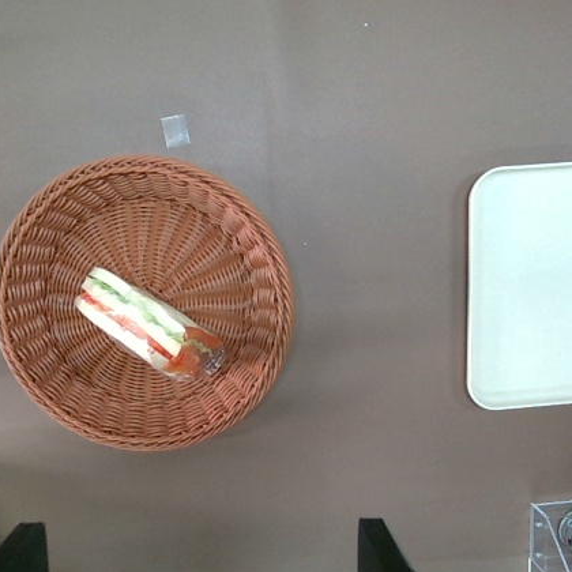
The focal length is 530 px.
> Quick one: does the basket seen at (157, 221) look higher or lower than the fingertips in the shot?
higher
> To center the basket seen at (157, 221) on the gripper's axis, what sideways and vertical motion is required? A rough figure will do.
68 millimetres to the left, 103 millimetres up
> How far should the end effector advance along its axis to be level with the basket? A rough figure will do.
399 millimetres
